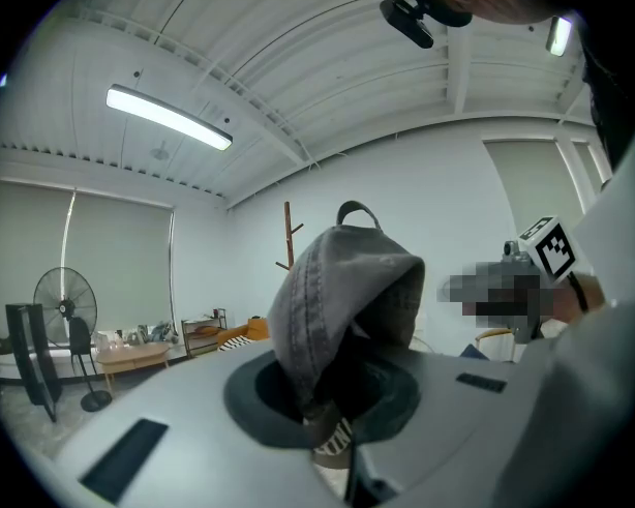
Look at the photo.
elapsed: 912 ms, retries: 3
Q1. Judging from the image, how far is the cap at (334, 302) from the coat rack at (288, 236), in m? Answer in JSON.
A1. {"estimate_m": 0.85}

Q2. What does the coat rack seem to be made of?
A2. It seems to be made of wood.

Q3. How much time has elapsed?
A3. The elapsed time is 912 ms.

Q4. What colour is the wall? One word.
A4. White

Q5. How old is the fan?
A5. Can't tell from the photo.

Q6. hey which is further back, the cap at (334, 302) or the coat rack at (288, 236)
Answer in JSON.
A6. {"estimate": "coat rack"}

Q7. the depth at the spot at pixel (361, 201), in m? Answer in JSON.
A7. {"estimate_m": 1.67}

